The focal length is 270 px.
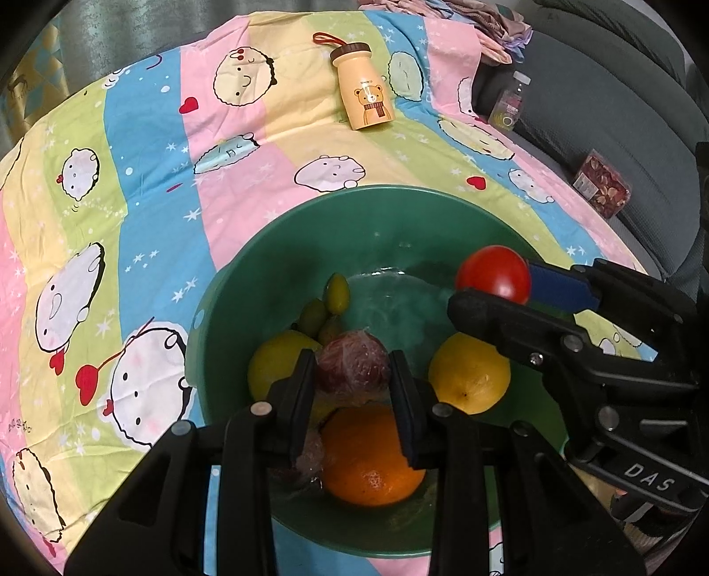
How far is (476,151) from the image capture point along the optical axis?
0.378m

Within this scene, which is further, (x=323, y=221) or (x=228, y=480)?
(x=323, y=221)

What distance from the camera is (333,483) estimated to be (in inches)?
4.25

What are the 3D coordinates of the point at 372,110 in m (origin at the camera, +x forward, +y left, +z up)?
(0.323, -0.024, 0.253)

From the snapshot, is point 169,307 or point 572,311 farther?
point 169,307

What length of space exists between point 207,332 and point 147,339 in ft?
0.417

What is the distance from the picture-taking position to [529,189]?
341mm

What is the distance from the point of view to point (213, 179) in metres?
0.292

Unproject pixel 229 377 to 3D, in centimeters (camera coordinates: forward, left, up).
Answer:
(12.6, 6.6, -4.6)

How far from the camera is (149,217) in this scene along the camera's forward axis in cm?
26.1

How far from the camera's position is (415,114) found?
420 millimetres

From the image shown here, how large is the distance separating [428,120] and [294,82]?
249 mm

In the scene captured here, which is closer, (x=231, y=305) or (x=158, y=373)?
(x=231, y=305)

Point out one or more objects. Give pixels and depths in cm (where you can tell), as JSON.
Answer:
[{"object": "film-wrapped dark red fruit", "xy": [352, 366]}, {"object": "yellow-green fruit", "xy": [275, 359], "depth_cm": 13.8}, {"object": "orange", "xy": [372, 461], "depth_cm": 11.2}, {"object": "yellow citrus", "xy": [470, 377], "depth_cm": 13.6}, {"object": "green bowl", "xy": [284, 248], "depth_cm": 16.4}]

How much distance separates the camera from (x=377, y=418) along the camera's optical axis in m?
0.129

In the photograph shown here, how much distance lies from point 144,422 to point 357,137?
417 millimetres

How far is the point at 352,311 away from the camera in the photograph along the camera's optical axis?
0.207 meters

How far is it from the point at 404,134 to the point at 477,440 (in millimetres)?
412
